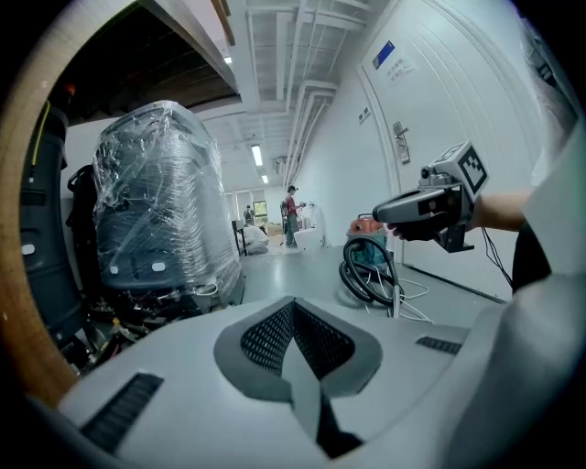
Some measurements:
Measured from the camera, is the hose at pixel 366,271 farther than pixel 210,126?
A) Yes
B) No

B

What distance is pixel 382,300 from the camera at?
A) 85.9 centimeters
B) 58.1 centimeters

B

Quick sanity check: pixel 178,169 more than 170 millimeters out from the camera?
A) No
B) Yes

B

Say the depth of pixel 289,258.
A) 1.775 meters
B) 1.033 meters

A

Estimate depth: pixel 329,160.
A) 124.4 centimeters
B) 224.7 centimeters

B

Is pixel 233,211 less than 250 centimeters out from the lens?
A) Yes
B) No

B

